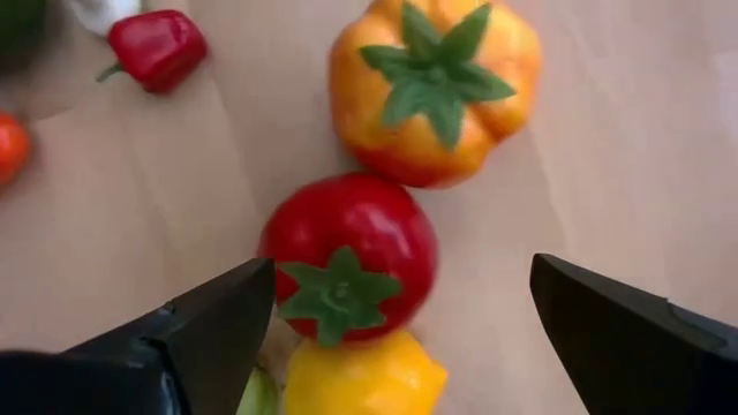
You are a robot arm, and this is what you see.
Question: To help someone find the small red pepper at <156, 48>, should I tell them to look right of the orange pepper at <432, 85> in the image?
Answer: no

Question: In this frame rotated by 180 degrees, is the small red pepper at <156, 48> to the right or left of the red tomato at <345, 259>?
Answer: right

